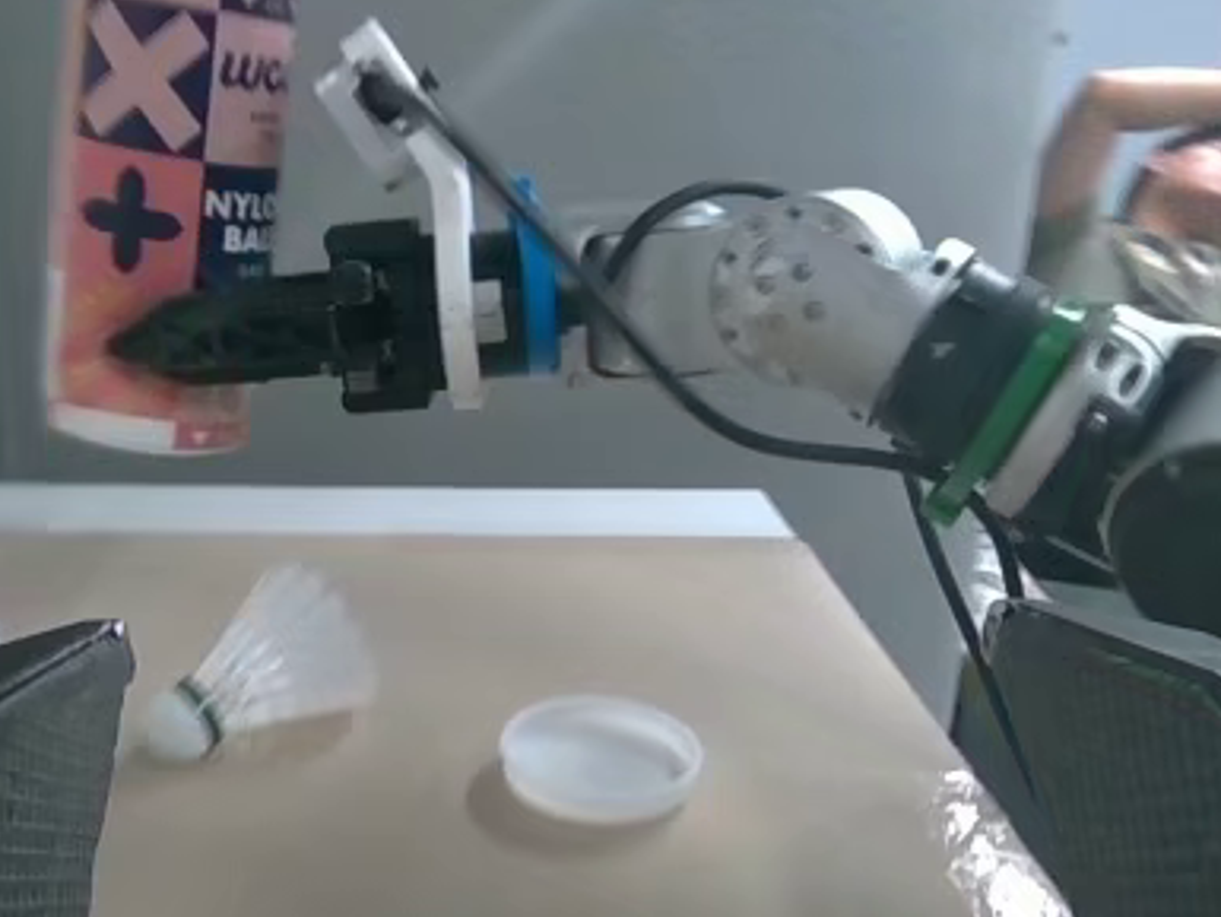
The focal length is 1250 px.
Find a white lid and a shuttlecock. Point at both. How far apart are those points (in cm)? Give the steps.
White lid: pixel (585, 759), depth ≈ 42.2 cm
Shuttlecock: pixel (287, 658), depth ≈ 45.9 cm
Offset in the image plane ≈ 11.1 cm
Depth offset = 45.9 − 42.2 = 3.7 cm
Total distance = √(offset in the image plane² + depth offset²) = √(11.1² + 3.7²) = 11.7 cm
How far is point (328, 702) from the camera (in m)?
0.458
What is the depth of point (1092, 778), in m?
0.086
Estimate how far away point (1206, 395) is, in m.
0.344
